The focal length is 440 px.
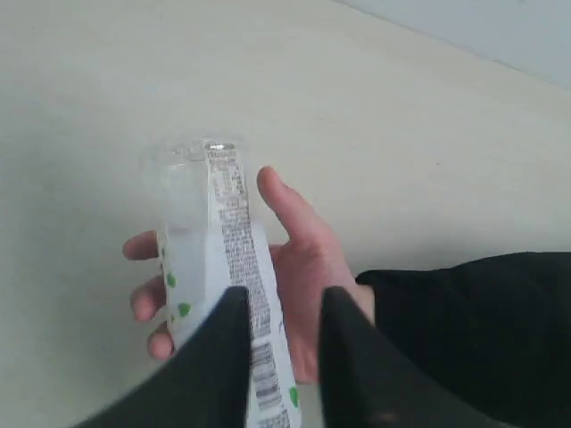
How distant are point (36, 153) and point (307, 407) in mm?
301

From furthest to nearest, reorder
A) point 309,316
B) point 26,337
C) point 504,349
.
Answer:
point 26,337 > point 504,349 > point 309,316

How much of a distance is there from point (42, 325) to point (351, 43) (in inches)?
15.00

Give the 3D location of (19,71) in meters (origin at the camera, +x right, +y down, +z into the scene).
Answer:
(-0.225, -0.107, 0.378)

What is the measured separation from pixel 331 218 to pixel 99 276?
0.201 metres

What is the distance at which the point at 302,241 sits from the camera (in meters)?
0.255

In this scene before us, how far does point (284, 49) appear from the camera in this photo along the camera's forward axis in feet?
1.450

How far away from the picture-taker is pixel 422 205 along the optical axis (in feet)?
1.396

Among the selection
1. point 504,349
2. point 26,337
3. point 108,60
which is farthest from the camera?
point 108,60

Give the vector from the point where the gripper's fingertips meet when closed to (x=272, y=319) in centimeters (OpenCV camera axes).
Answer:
(-0.5, 2.3, 7.8)

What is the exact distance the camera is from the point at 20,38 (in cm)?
38.6

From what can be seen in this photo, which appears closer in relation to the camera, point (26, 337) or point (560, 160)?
point (26, 337)

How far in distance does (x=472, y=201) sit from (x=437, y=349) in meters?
0.210

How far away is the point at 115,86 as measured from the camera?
0.394 metres

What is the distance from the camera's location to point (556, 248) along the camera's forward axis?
44.6 cm

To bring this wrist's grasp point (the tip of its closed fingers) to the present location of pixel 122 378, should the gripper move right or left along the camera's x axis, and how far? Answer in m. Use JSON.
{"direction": "left", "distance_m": 0.120}

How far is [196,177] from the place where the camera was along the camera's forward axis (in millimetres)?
194

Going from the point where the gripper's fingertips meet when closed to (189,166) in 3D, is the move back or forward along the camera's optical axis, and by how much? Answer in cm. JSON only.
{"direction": "forward", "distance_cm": 7.3}

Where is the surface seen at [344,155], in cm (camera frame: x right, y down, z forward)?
(5.9, -4.0, 42.3)

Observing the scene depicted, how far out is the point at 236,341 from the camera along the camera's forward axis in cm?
9.0

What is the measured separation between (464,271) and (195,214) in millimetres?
210

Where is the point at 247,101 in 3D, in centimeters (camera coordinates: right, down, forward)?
(-3.5, -9.1, 41.8)

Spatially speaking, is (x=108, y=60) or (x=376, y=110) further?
(x=376, y=110)

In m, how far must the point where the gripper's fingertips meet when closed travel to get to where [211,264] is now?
0.079

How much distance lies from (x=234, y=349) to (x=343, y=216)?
326 mm

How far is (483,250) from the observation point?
16.79 inches
